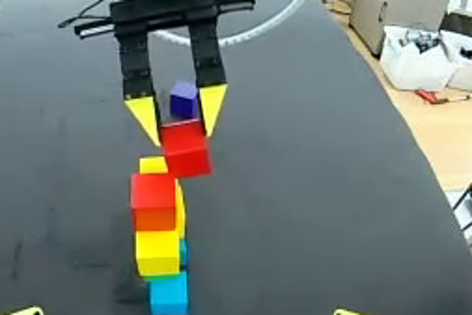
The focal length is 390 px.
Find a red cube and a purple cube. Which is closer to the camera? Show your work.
Red cube: pixel (187, 146), depth ≈ 27.7 cm
Purple cube: pixel (181, 103), depth ≈ 47.7 cm
Depths: 27.7 < 47.7
Closer: red cube
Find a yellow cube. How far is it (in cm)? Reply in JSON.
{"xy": [157, 248], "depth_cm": 27.4}
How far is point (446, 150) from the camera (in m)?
1.566
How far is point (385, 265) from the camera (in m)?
0.361
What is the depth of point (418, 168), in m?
0.447
